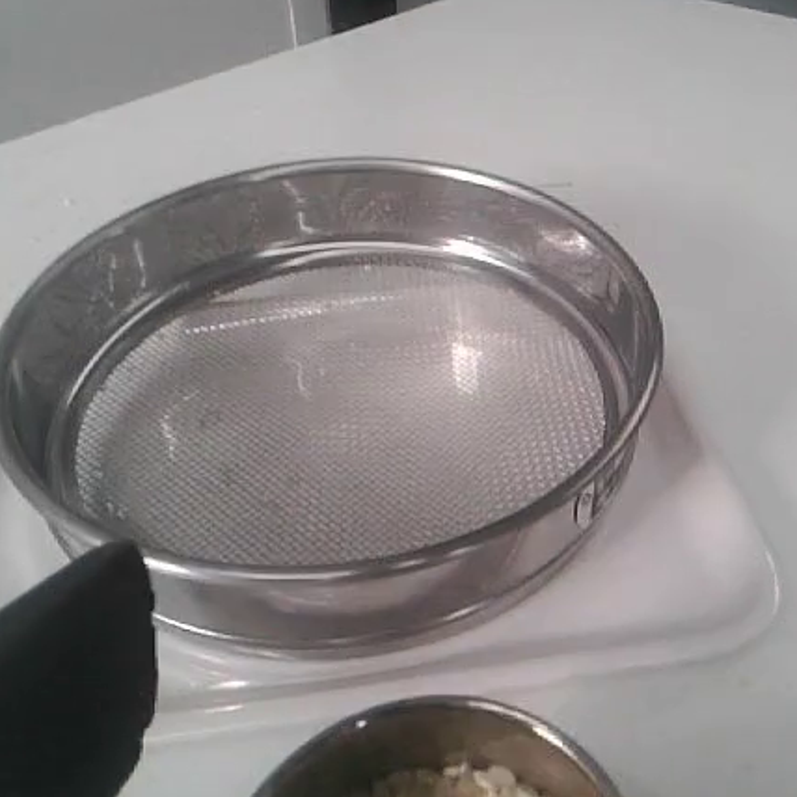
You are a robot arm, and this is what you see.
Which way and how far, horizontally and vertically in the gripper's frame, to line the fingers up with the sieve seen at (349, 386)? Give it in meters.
Left by 0.053 m, down by 0.059 m.
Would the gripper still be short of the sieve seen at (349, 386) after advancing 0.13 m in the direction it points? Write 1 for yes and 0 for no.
1
